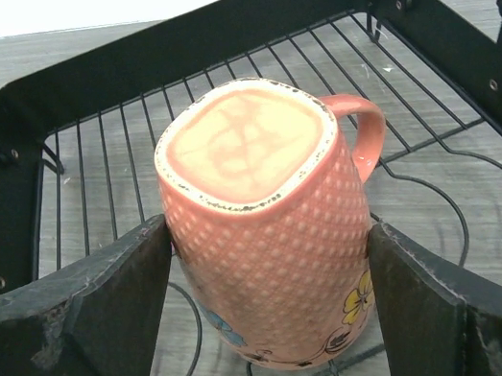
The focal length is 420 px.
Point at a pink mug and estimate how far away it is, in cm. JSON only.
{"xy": [261, 172], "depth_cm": 11.4}
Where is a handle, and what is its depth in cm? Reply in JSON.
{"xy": [344, 104], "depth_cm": 16.0}
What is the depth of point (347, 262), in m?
0.14
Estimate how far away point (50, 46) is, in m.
0.45
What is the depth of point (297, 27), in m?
0.32
